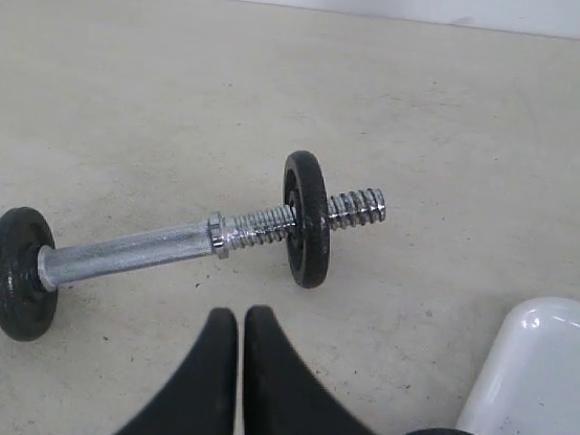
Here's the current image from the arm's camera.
- If this photo were cropped to just its right half, would most of the dumbbell bar near column 22, row 273 survive the crop?
- no
- Compared with panning left, does panning the camera right carry more or less chance of the white tray near column 522, row 405 blocking the middle of the view?
- more
- After a pan to centre the white tray near column 522, row 405 that stops halfway, on which side of centre does the white tray near column 522, row 405 remain, left or right?
- right
